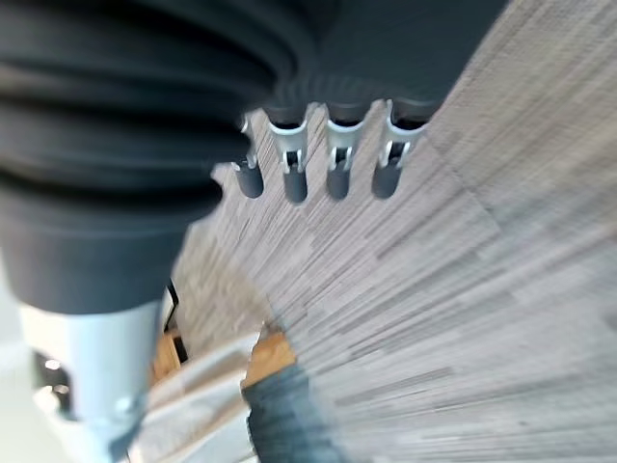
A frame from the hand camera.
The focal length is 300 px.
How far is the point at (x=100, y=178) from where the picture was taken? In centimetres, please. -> 6.9 centimeters
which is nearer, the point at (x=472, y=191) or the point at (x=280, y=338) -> The point at (x=472, y=191)
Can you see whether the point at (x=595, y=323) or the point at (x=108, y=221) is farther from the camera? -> The point at (x=595, y=323)
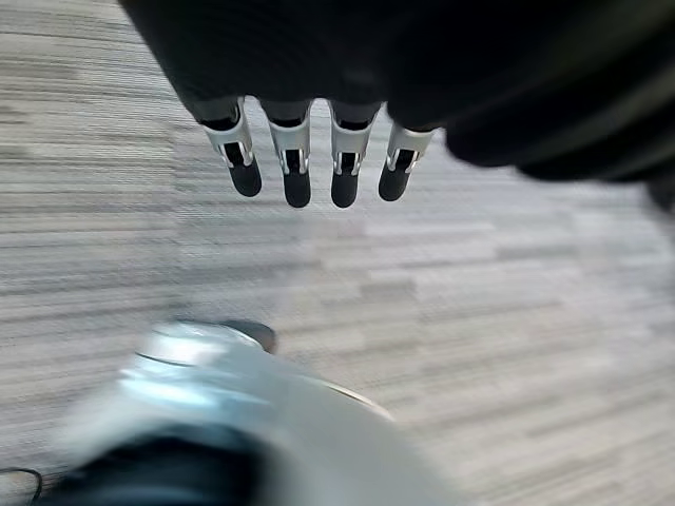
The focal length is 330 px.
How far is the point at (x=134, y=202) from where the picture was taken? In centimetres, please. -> 49.9 centimeters
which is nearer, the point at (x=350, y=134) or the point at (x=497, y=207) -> The point at (x=350, y=134)
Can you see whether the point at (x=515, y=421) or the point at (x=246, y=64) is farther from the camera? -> The point at (x=515, y=421)
